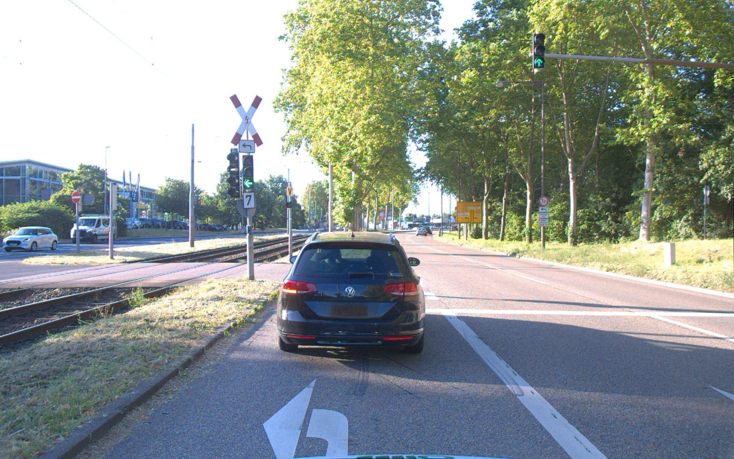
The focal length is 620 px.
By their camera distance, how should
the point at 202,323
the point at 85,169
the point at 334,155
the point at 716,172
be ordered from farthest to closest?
the point at 85,169, the point at 334,155, the point at 716,172, the point at 202,323

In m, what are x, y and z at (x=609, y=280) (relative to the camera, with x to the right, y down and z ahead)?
(7.61, 1.66, 19.82)

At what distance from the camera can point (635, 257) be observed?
78.0 ft

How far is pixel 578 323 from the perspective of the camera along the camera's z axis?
404 inches

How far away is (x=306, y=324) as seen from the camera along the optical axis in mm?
6670

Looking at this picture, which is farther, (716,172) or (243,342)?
(716,172)

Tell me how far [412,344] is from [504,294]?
27.4 ft

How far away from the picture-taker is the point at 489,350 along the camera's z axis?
25.9ft

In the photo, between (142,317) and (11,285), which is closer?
(142,317)

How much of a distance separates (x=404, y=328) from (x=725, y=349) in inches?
185

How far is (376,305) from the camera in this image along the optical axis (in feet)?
21.9

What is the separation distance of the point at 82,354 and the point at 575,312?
8555 mm

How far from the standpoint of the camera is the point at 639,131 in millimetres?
29845

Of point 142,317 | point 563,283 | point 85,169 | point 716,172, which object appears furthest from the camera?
point 85,169

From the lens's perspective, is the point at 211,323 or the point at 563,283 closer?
the point at 211,323

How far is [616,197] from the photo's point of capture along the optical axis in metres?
53.6

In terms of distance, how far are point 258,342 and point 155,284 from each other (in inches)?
342

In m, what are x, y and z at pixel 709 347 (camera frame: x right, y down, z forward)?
(4.55, 1.57, 8.34)

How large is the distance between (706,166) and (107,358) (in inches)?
1137

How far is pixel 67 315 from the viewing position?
37.9 ft

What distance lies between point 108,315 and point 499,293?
8757 mm

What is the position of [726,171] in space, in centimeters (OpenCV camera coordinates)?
(1619, -234, 2825)

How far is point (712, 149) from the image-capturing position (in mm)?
28624
